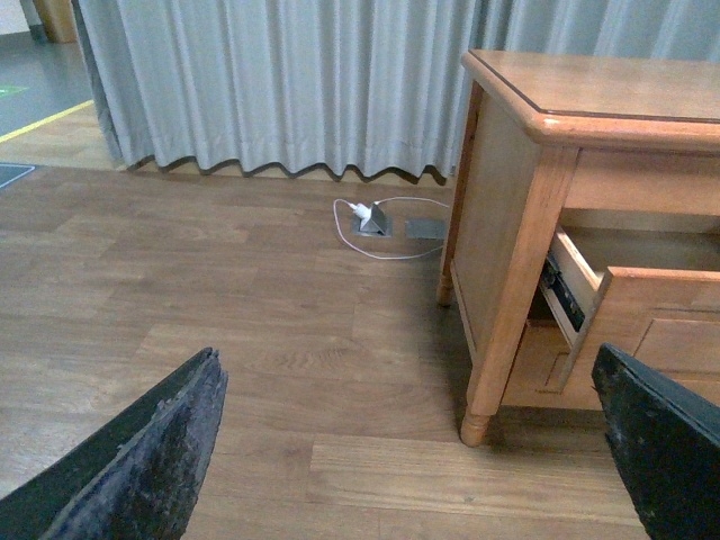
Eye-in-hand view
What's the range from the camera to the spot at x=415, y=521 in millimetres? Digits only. 596
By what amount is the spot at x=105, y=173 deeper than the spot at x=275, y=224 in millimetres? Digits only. 245
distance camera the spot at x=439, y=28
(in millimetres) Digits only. 1310
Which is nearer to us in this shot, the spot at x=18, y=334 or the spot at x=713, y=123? spot at x=713, y=123
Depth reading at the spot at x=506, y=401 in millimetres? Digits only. 625
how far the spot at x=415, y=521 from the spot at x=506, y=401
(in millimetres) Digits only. 204
